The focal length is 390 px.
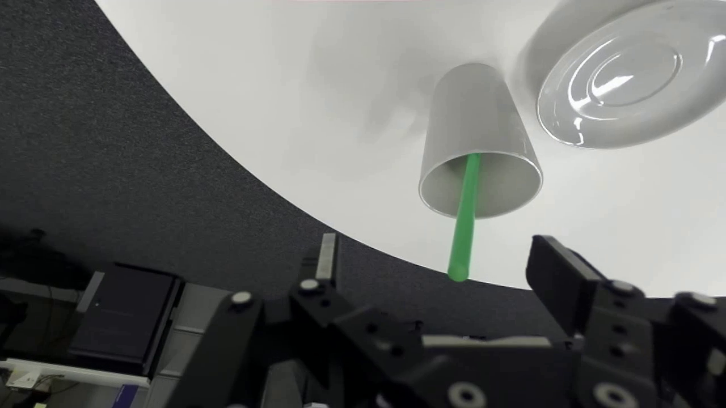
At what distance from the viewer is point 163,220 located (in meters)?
2.180

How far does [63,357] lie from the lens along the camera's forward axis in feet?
8.012

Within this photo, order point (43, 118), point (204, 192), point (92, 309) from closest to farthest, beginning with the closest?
point (43, 118), point (204, 192), point (92, 309)

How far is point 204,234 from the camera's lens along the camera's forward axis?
227.5 cm

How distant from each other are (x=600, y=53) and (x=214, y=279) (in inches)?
116.03

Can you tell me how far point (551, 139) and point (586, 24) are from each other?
124mm

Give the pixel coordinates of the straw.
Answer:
(467,217)

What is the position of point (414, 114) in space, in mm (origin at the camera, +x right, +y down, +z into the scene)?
(55, -86, 374)

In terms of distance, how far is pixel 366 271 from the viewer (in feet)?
8.263

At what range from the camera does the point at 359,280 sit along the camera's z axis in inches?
104.57

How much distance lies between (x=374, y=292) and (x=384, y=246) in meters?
2.285

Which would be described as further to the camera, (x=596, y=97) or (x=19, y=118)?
(x=19, y=118)

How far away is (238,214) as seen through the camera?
6.722 ft

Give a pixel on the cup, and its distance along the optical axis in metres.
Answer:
[473,114], 0.280 metres

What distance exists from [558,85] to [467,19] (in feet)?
0.305

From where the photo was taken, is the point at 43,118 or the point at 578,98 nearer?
the point at 578,98

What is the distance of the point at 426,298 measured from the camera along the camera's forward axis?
283.9cm

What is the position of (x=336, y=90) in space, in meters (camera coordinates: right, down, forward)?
(-0.020, -0.104, 0.360)

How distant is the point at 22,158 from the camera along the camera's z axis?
5.816 feet
